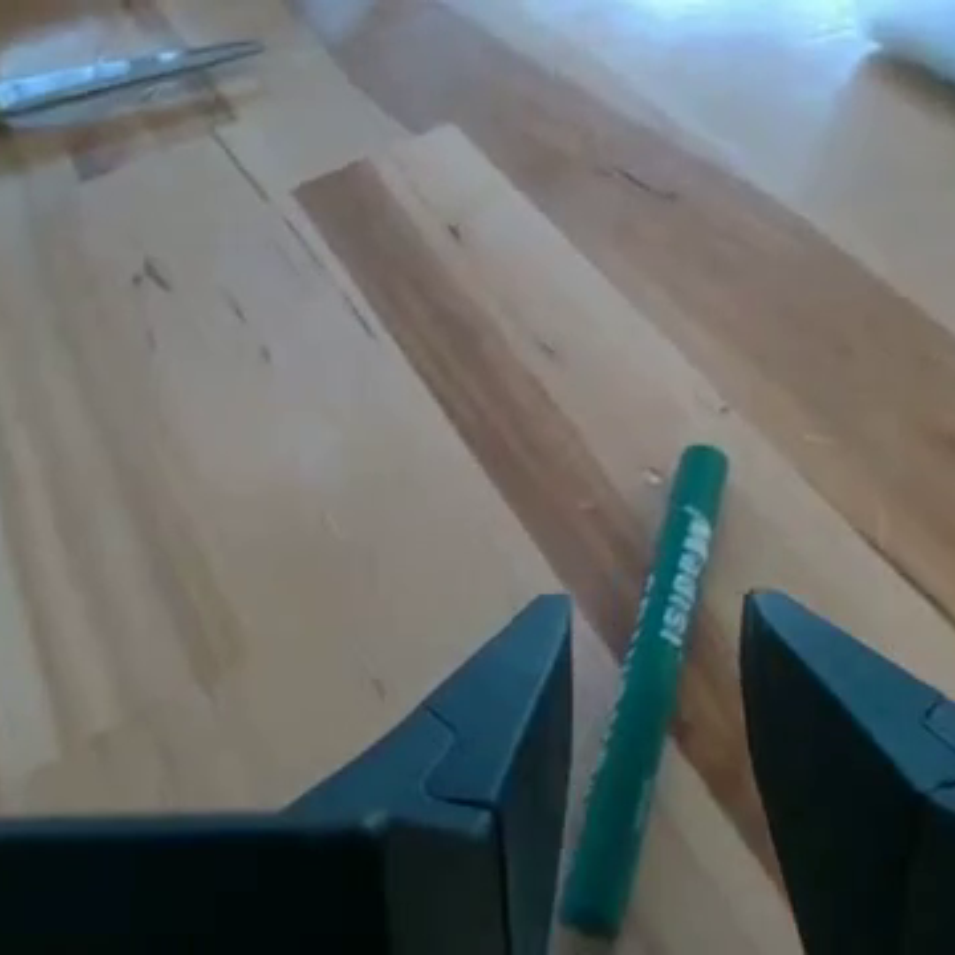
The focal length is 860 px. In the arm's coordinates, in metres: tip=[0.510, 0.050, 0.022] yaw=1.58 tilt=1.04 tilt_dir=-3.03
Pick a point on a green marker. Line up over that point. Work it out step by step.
Green marker: pixel (651, 661)
Spot straight below the gripper: (666, 685)
Error right in the picture ≈ -0.002 m
Error up in the picture ≈ 0.003 m
Picture right, in the arm's axes = (cos(yaw), sin(yaw)) = (cos(1.58), sin(1.58)) = (-0.009, 1.000)
Picture up, in the arm's axes = (-sin(yaw), cos(yaw)) = (-1.000, -0.009)
Move = error right × picture right + error up × picture up = -0.002 × (-0.009, 1.000) + 0.003 × (-1.000, -0.009) = (-0.003, -0.002) m
New position = tip + move = (0.510, 0.050) + (-0.003, -0.002) = (0.507, 0.048) m
Length of the move = √((-0.003)² + (-0.002)²) = 0.004 m
Lined up before the move (within 0.02 m)? 0.004 < 0.02, so yes
